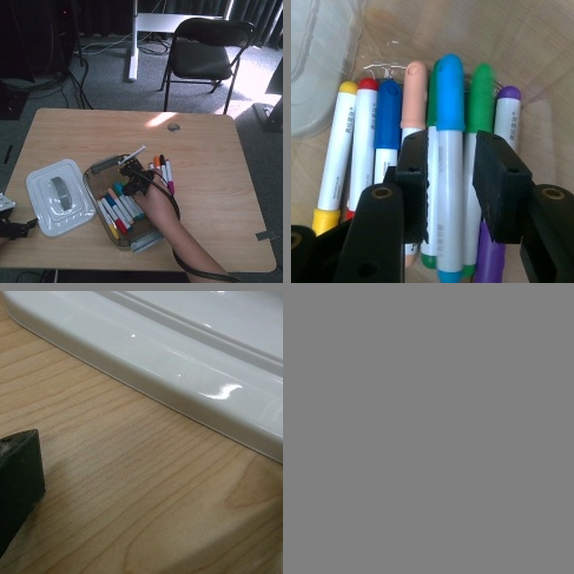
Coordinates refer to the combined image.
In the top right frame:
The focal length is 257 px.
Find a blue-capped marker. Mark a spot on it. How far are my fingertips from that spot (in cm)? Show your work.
Where the fingertips would meet: pixel (446, 156), depth ≈ 11.2 cm
Blue-capped marker: pixel (449, 93), depth ≈ 16.0 cm
Forward = object depth - fingertip depth = 16.0 - 11.2 = 4.8 cm
Right of the fingertips ≈ 0.6 cm
Down from the fingertips ≈ -3.6 cm
Distance = √(forward² + right² + down²) = √(4.8² + 0.6² + (-3.6)²) = 6.0 cm
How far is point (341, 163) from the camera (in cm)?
17.7
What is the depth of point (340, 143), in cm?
17.7
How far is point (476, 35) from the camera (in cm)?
19.1
